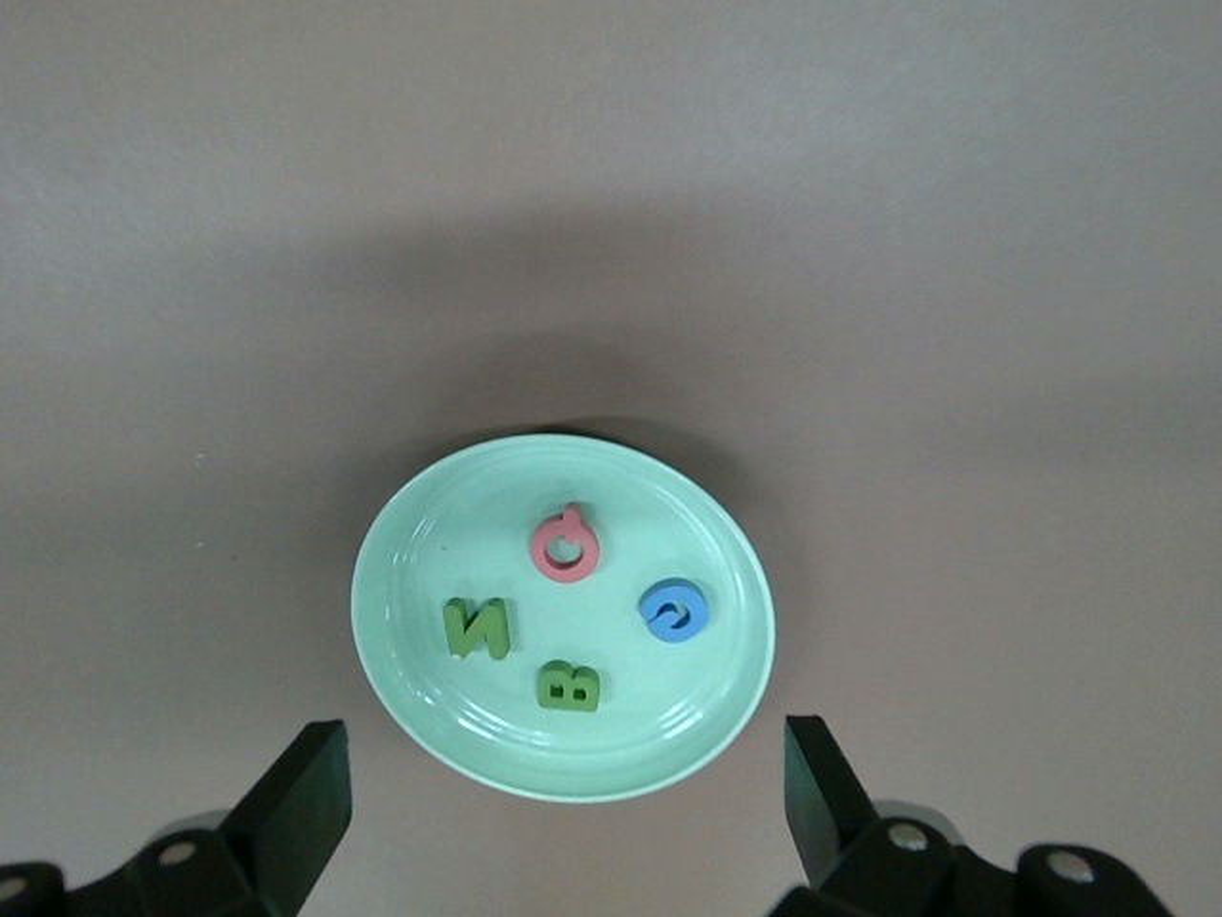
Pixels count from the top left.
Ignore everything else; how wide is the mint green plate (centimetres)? 19.6
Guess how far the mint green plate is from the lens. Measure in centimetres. 35.6
